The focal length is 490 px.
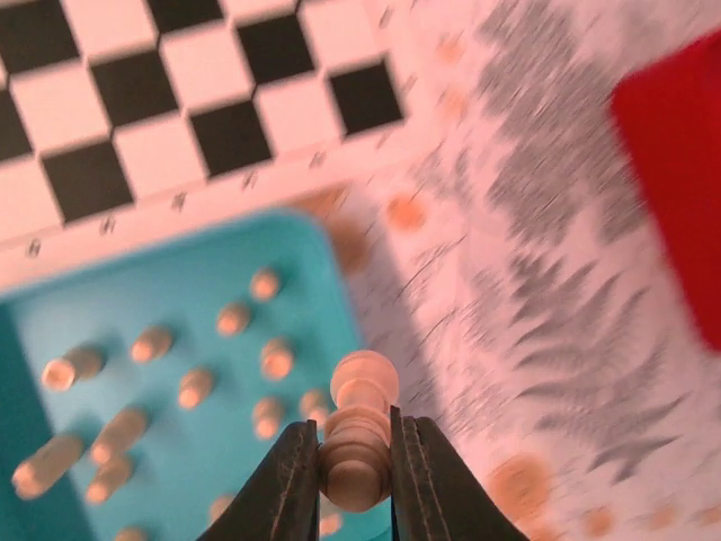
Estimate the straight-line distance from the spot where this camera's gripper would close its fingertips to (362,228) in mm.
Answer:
177

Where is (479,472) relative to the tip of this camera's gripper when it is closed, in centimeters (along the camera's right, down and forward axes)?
(6.8, 8.2, 18.3)

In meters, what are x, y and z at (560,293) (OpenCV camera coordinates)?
(0.116, 0.014, 0.283)

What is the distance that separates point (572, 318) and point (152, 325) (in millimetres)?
234

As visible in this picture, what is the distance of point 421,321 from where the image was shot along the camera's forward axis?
0.884 ft

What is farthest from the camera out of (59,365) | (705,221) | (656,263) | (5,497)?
(656,263)

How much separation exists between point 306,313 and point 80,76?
0.163 meters

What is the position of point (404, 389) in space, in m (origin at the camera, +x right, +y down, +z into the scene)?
(0.025, 0.066, 0.269)

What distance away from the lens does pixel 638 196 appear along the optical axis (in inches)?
11.39

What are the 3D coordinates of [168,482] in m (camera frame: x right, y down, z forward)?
(-0.100, 0.110, 0.247)

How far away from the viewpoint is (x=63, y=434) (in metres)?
0.236

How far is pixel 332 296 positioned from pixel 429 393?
0.257 ft

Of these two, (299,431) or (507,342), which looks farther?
(507,342)

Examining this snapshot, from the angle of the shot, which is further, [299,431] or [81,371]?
[81,371]

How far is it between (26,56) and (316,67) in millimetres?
141

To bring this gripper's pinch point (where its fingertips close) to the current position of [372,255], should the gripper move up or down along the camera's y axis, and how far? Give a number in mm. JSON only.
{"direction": "up", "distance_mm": 43}

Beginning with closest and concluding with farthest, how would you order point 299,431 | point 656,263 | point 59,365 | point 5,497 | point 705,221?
1. point 299,431
2. point 59,365
3. point 5,497
4. point 705,221
5. point 656,263

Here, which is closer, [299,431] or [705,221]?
[299,431]

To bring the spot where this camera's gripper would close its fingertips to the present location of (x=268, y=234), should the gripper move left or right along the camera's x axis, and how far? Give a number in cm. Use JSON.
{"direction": "left", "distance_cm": 4.8}

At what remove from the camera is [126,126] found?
0.787 feet

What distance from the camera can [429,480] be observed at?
6.6 centimetres

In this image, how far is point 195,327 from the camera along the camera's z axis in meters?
0.247

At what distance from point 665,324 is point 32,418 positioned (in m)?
0.357

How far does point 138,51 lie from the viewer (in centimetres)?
24.0

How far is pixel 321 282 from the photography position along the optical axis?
0.257 metres

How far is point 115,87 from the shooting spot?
0.239 metres

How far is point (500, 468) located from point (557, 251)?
0.130 m
